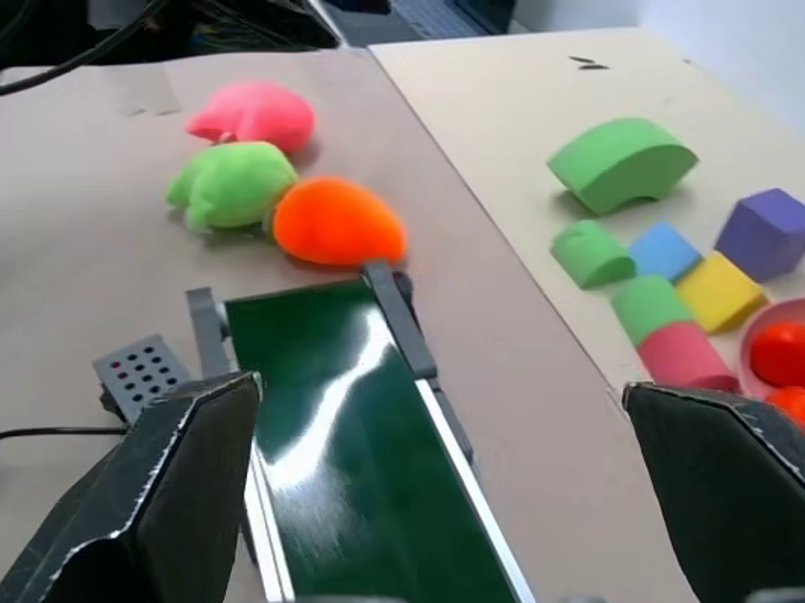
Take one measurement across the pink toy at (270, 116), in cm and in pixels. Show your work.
Physical span ≈ 9.5 cm
Endpoints: (205, 106), (314, 123)
Span in pixels = √((314 − 205)² + (123 − 106)²) = 110 px
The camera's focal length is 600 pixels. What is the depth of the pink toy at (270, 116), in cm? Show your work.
Distance = focal length × physical span / span in pixels = 600 × 9.5 / 110 = 51.8 cm
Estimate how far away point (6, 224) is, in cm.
45.8
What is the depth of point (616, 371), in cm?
40.4
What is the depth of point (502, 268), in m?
0.471
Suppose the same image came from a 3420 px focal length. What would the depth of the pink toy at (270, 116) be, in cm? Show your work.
Distance = focal length × physical span / span in pixels = 3420 × 9.5 / 110 = 295.4 cm
